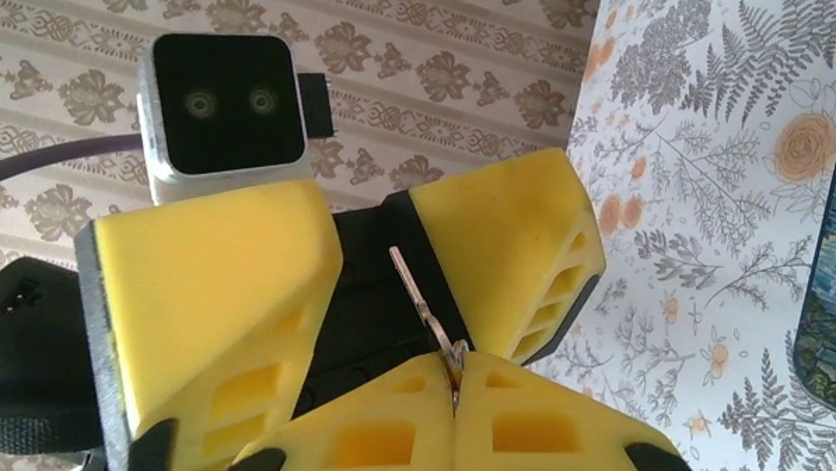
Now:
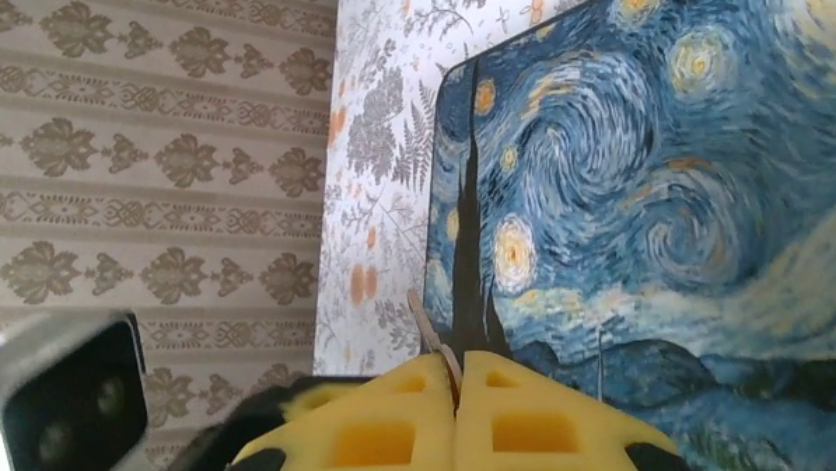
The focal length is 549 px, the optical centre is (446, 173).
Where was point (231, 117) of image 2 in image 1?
[488, 41]
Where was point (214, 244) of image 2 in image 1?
[454, 159]
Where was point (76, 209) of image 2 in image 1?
[347, 105]
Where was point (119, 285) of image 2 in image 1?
[371, 179]
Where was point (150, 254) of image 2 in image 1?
[400, 157]
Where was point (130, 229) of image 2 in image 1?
[387, 131]
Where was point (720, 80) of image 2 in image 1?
out of view
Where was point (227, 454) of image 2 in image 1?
moved
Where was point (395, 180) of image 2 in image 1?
[685, 108]
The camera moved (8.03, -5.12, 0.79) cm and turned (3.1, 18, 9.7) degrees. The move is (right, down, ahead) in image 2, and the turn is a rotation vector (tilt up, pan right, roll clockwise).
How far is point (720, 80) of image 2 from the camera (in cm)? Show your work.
Match in image 1: out of view, so can't triangulate
Depth ≈ 10.4 cm
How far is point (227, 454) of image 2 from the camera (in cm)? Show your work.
Match in image 1: it moved, so can't triangulate
Depth ≈ 18.7 cm
